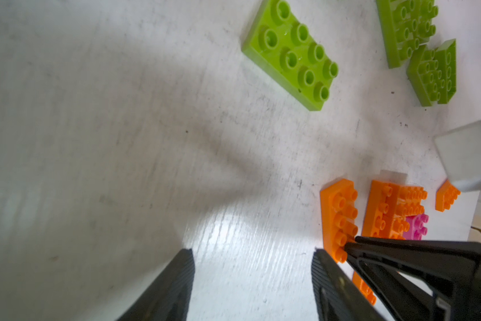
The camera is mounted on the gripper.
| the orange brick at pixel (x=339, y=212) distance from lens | 15.7 centimetres |
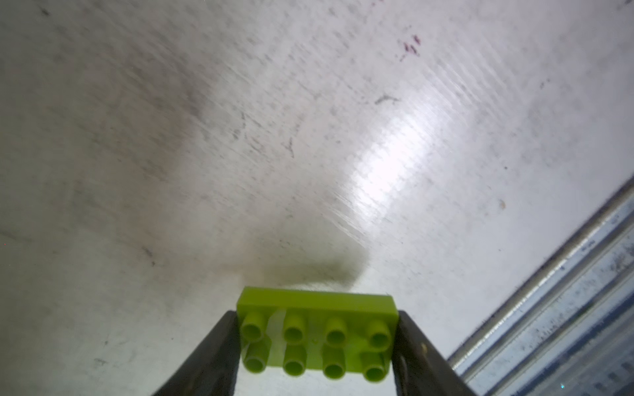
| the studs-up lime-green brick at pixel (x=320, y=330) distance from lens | 8.2 centimetres |
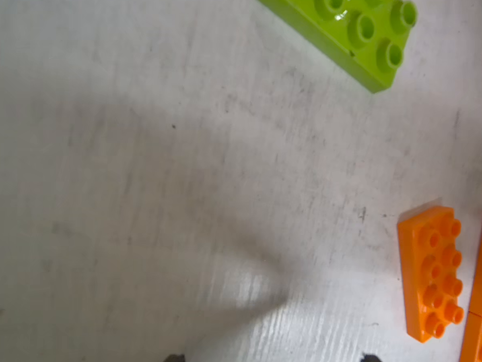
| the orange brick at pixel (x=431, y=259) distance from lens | 13.8 centimetres |
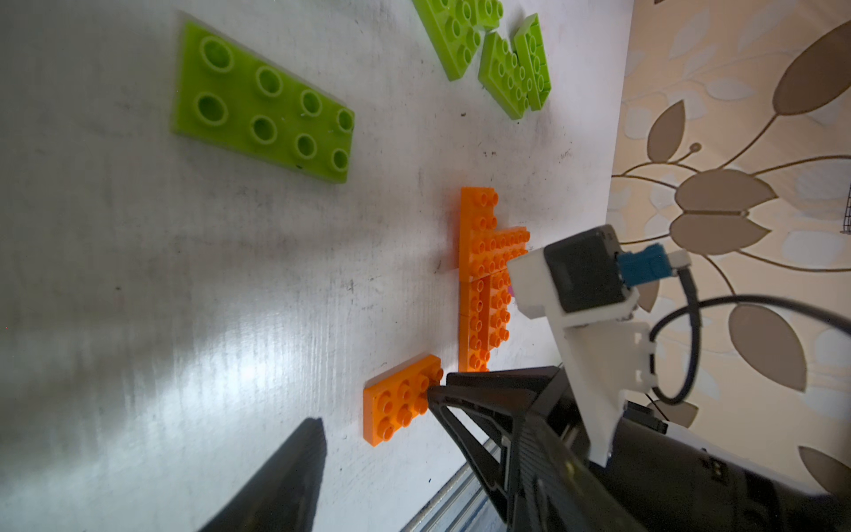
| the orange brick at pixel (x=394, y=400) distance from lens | 18.3 centimetres |
